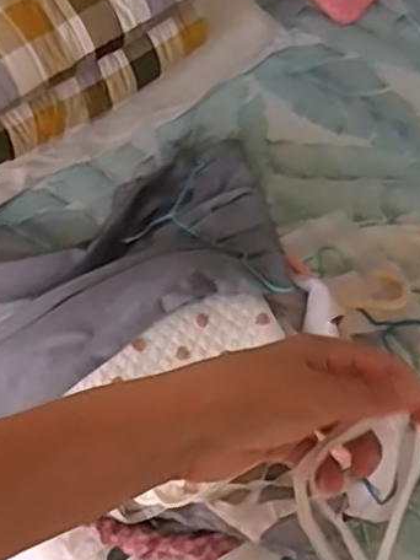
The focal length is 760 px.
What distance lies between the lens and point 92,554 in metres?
0.878

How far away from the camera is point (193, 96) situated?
49.68 inches

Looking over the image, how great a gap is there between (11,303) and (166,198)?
27.1 centimetres

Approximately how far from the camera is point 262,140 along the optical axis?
1.254m

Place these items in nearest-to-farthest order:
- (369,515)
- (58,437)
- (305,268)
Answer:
(58,437) → (369,515) → (305,268)

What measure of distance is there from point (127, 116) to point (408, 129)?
463mm

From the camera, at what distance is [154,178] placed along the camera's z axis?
1136mm

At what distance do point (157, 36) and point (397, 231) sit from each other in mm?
465

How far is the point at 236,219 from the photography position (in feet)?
3.381

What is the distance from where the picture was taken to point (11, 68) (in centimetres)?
100.1

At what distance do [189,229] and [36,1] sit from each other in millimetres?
366

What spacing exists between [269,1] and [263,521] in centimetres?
96.6

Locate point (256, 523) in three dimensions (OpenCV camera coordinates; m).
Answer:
(0.050, 0.266, 0.826)

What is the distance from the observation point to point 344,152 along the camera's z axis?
1.255 m

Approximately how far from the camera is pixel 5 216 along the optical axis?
1138 mm

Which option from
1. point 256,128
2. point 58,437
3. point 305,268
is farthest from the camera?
point 256,128

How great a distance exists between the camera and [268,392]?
32.5 centimetres

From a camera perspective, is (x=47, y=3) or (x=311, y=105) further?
(x=311, y=105)

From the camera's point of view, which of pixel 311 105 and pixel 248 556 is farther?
pixel 311 105

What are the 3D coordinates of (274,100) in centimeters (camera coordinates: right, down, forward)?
(10.7, -30.2, 128.9)

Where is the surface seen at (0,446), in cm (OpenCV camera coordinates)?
(-8.9, 7.1, 31.8)

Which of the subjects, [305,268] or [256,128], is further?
[256,128]
